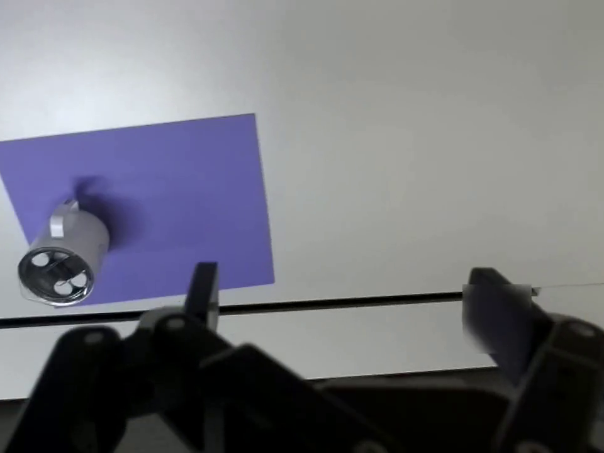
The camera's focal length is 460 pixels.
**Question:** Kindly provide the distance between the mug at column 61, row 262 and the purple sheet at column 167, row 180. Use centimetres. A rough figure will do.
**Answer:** 16 cm

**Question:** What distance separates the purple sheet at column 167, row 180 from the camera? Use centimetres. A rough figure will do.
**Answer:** 59 cm

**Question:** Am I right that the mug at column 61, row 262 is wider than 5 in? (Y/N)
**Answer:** N

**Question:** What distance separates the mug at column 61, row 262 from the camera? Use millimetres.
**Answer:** 530 mm

